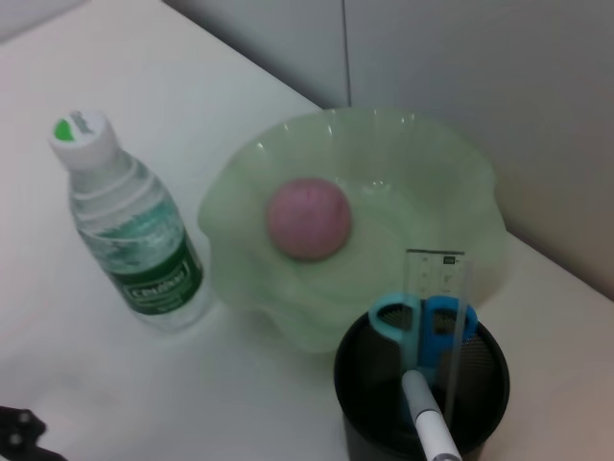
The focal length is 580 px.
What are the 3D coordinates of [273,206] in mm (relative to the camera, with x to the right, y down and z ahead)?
(-29, -19, 429)

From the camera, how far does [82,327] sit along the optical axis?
430 millimetres

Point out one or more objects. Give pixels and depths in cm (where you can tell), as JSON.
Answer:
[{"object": "clear ruler", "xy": [440, 279]}, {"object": "pink peach", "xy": [309, 219], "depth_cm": 41.6}]

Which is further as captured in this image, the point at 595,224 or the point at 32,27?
the point at 32,27

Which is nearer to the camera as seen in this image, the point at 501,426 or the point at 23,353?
the point at 501,426

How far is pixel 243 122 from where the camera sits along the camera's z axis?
0.55 m

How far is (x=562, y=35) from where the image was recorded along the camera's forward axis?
0.32 meters

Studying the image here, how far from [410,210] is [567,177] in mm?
122

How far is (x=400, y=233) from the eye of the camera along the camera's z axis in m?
0.45

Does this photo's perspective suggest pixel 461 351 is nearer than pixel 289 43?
Yes

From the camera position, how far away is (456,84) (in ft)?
1.33

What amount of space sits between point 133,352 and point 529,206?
11.92 inches

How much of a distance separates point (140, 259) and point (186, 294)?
0.178ft

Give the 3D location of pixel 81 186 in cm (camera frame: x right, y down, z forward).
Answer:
(-12.6, -2.5, 31.8)

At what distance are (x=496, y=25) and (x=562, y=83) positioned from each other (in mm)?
52

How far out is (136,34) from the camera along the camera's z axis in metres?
0.66

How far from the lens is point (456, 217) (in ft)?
1.40

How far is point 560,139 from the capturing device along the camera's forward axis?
364 mm
